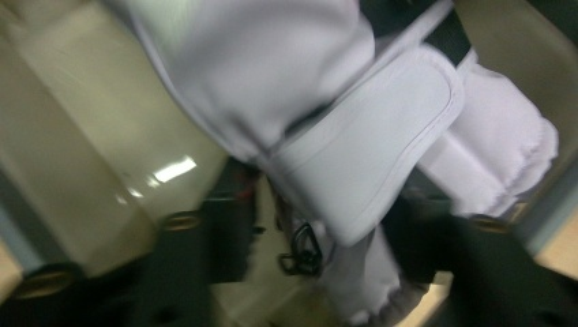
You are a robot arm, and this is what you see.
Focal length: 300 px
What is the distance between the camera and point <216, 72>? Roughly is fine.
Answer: 9 cm
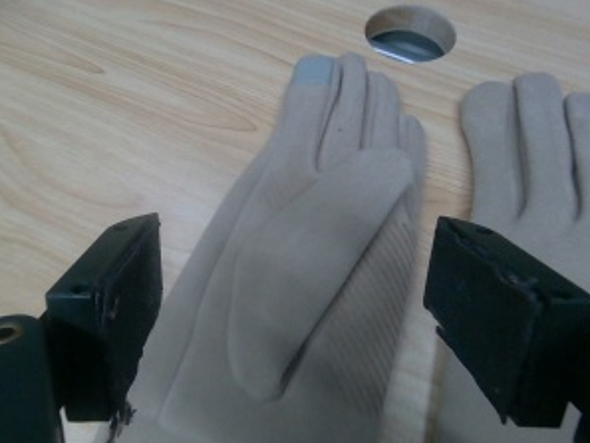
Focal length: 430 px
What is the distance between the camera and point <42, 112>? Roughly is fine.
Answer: 22 cm
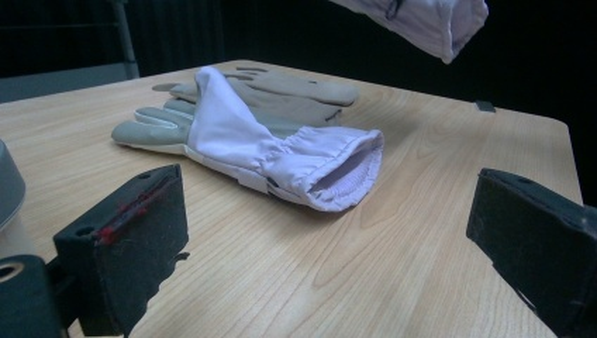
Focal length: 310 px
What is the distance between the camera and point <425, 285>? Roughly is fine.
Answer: 16 cm
